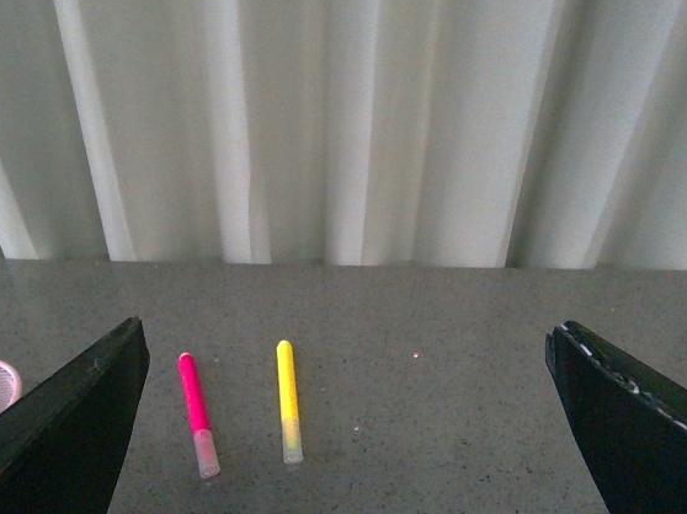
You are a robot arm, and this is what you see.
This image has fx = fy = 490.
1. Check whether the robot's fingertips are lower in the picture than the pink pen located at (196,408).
No.
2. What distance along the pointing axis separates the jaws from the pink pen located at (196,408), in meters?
Approx. 0.212 meters.
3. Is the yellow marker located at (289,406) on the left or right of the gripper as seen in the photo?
My answer: left.
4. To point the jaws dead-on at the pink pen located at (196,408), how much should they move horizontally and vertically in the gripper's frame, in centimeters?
The sideways and vertical offset from the gripper's axis to the pink pen located at (196,408) is 9.9 centimeters to the left and 28.2 centimeters down.
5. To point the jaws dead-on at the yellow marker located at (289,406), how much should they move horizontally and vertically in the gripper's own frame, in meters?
It's 0.017 meters to the left and 0.283 meters down.
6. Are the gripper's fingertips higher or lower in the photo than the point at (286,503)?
In the photo, the gripper's fingertips appear higher than the point at (286,503).
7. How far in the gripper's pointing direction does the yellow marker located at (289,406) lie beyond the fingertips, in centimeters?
About 21.6 centimeters.
